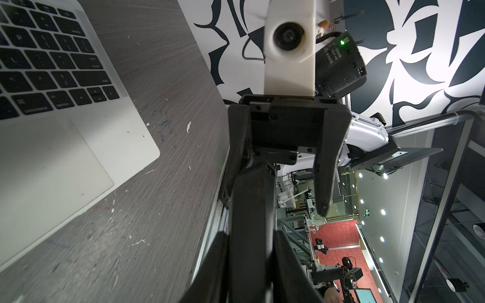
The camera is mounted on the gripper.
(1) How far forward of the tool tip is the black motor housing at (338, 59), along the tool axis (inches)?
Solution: Only counting the approach direction, the black motor housing at (338, 59) is forward of the fingertip plane by 5.7 in.
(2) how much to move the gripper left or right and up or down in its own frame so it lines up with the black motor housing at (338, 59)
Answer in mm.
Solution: The in-plane displacement from the gripper axis to the black motor housing at (338, 59) amounts to 102 mm to the right and 83 mm up.
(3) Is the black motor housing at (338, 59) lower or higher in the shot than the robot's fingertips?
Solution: In the shot, the black motor housing at (338, 59) appears higher than the robot's fingertips.
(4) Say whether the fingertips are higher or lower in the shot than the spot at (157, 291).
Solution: In the shot, the fingertips appear higher than the spot at (157, 291).
